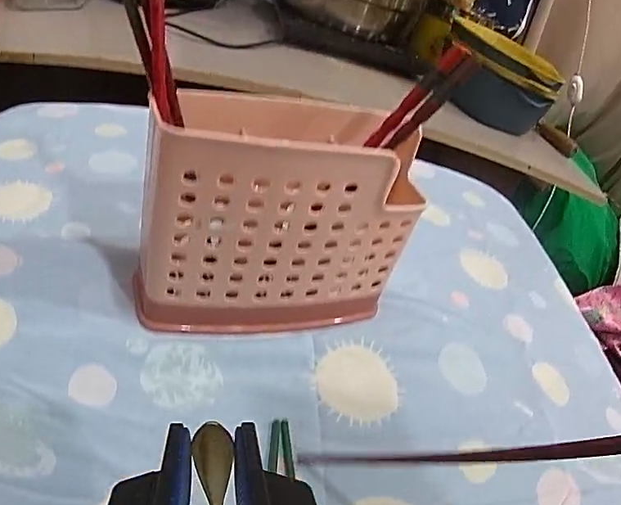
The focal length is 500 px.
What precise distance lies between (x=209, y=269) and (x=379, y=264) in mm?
125

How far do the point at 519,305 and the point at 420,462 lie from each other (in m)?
0.240

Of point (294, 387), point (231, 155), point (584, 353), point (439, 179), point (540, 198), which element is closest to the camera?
point (231, 155)

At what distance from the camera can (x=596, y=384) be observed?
0.433 m

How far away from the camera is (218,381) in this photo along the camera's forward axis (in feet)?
1.003

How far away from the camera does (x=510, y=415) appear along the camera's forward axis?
1.180 ft

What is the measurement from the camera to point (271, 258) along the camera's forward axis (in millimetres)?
311

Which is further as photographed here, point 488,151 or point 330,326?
point 488,151

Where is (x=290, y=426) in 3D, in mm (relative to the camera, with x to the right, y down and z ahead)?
(-10, 107, 297)

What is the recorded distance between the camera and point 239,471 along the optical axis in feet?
0.313

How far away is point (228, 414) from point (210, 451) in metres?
0.182

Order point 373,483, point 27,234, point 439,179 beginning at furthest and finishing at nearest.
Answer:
1. point 439,179
2. point 27,234
3. point 373,483

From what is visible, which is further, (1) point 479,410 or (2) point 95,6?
(2) point 95,6

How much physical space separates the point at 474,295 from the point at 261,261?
24.7 centimetres

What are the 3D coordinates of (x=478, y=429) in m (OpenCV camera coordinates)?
(0.127, 0.124, 0.340)

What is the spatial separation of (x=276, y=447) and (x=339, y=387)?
2.63 inches

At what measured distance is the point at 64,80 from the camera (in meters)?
0.619

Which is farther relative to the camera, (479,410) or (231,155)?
(479,410)

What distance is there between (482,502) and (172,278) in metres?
0.252

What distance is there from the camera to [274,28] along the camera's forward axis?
896mm

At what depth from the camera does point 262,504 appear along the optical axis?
8.1cm

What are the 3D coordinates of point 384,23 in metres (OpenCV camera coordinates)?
(0.145, -0.407, 0.829)

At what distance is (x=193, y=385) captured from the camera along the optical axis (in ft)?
0.976
